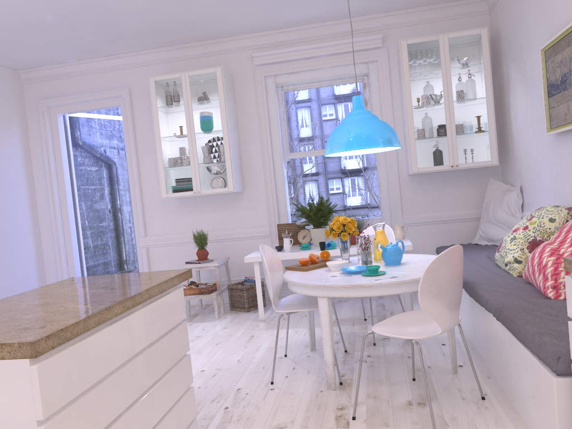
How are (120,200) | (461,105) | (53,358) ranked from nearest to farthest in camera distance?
(53,358) → (461,105) → (120,200)

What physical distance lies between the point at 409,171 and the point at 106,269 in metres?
4.06

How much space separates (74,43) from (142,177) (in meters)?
1.57

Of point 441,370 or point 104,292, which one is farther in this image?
point 441,370

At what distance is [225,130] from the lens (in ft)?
16.9

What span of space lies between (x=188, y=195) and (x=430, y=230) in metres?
2.60

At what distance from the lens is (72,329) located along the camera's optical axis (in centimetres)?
147

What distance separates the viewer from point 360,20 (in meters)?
5.21

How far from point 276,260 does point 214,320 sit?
170 centimetres

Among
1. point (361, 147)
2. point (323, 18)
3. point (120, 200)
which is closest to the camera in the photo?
point (361, 147)

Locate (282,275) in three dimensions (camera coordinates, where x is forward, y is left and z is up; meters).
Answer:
(3.47, 0.03, -0.43)

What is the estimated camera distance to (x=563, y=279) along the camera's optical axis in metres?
2.52

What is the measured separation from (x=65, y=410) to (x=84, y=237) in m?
5.23

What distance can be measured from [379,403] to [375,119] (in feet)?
6.12

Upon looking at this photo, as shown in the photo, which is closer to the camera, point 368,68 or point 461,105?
point 461,105

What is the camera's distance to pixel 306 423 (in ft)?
8.20

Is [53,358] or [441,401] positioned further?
[441,401]

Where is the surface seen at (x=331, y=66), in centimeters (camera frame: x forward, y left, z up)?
(533, -49, 160)

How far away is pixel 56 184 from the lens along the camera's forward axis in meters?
5.97

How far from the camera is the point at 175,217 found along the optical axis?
5.73 m

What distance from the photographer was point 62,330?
1.42 metres

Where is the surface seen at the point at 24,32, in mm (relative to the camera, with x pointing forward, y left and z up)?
(4698, 2477, 1730)

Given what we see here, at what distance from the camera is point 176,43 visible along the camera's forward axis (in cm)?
546
